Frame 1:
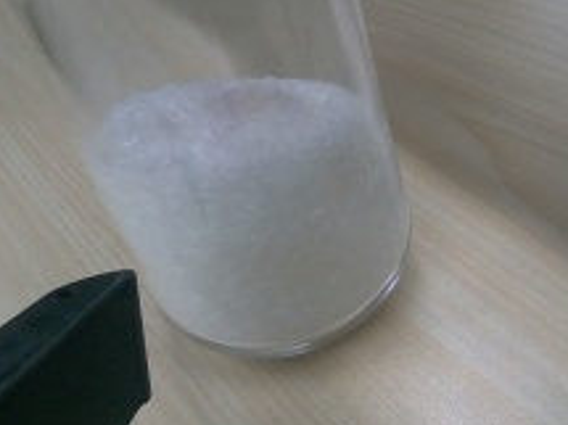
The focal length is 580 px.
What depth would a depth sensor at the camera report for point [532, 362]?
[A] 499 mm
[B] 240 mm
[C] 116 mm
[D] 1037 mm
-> [C] 116 mm
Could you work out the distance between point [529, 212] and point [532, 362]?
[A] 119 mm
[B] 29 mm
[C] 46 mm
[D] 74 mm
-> [C] 46 mm
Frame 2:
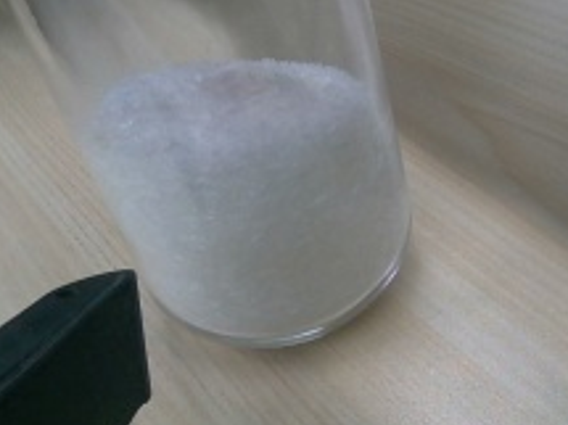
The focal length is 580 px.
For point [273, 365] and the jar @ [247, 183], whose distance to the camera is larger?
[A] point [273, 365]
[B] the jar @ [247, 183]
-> [A] point [273, 365]
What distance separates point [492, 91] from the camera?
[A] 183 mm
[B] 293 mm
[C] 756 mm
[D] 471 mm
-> [A] 183 mm
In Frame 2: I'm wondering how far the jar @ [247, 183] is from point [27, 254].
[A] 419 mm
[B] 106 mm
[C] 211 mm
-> [B] 106 mm
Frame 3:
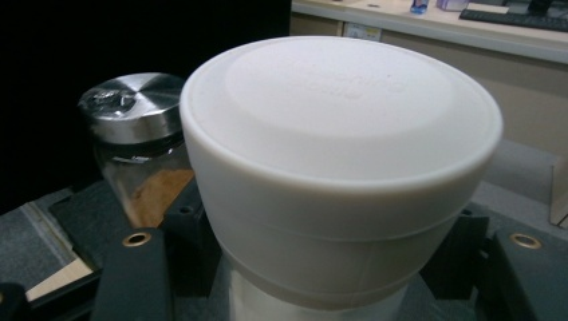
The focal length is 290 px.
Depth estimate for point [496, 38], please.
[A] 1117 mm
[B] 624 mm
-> [A] 1117 mm
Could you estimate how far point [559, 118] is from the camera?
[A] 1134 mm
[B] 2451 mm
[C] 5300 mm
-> [A] 1134 mm
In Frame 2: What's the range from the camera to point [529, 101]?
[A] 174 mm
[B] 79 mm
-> [A] 174 mm
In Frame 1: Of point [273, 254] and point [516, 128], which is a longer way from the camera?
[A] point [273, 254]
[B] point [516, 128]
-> [B] point [516, 128]
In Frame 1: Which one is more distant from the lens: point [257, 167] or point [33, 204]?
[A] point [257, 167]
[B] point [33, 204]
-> [B] point [33, 204]
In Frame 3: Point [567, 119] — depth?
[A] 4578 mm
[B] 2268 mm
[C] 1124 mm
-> [C] 1124 mm
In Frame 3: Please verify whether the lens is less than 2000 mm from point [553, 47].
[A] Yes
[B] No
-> [A] Yes
